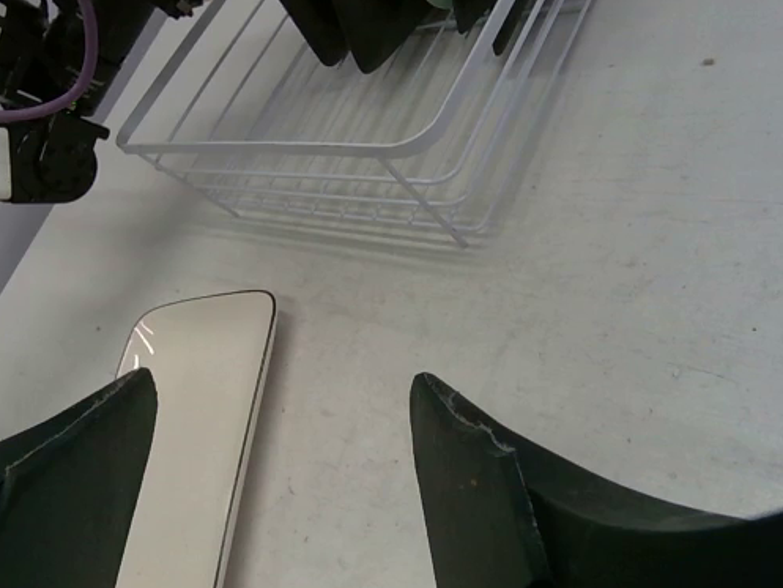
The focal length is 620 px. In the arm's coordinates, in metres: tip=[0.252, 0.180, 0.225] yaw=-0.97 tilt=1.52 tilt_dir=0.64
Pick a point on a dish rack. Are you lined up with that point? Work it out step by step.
Dish rack: pixel (330, 152)
Spot straight below the gripper: (542, 566)
Gap right in the picture ≈ -0.038 m
Gap up in the picture ≈ 0.201 m
Picture right, in the arm's axes = (cos(yaw), sin(yaw)) = (cos(-0.97), sin(-0.97)) = (0.565, -0.825)
Picture up, in the arm's axes = (-sin(yaw), cos(yaw)) = (0.825, 0.565)
Move = gap right · picture right + gap up · picture up = -0.038 · (0.565, -0.825) + 0.201 · (0.825, 0.565) = (0.144, 0.145) m
Target = tip + move = (0.252, 0.180) + (0.144, 0.145) = (0.396, 0.325) m
Length of the move = √(0.144² + 0.145²) = 0.204 m
Lined up (within 0.02 m)? 0.204 ≥ 0.02, so no
